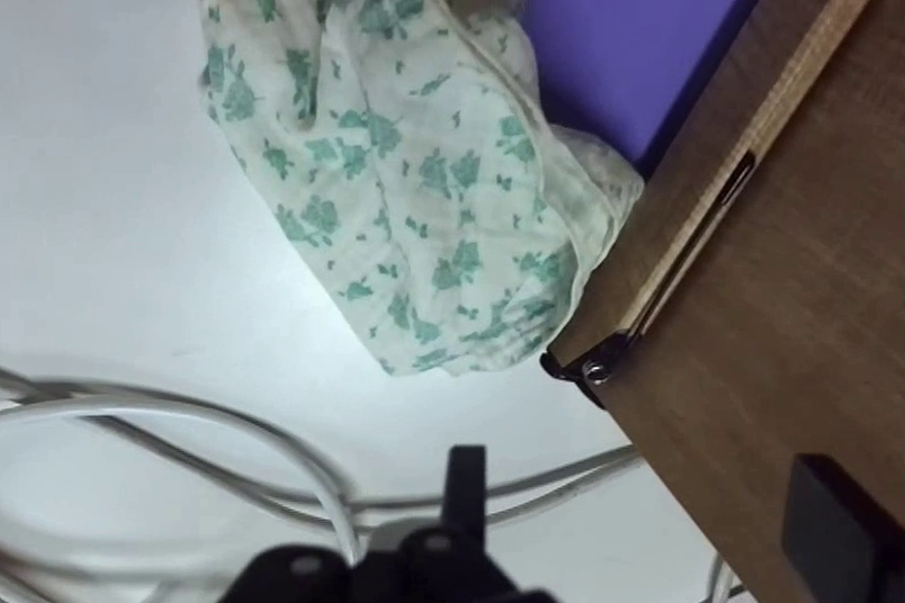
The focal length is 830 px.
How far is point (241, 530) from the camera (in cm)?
44.5
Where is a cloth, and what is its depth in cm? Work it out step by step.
Pixel: (409, 173)
Edges: (283, 231), (536, 64)
Size in pixels = √((536 - 283)² + (231 - 64)²) = 303 px
Physical size ≈ 11.7 cm
Depth = focal length · physical size / size in pixels = 830 · 11.7 / 303 = 32.0 cm
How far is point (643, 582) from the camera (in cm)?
49.9
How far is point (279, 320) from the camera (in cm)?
37.9
